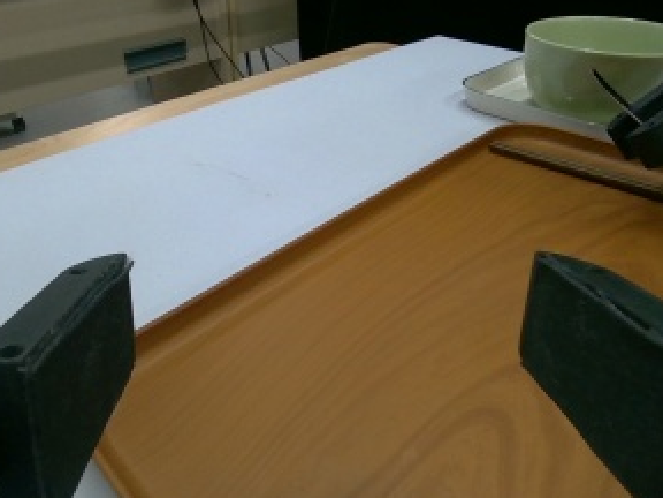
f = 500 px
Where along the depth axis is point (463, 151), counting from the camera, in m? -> It's about 0.37 m away.
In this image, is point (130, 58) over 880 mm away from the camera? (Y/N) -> Y.
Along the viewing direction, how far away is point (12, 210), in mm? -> Depth: 304 mm.
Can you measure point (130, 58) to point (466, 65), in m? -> Roughly 1.15 m.
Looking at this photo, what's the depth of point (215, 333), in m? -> The depth is 0.22 m.
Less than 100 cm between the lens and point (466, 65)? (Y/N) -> Y.
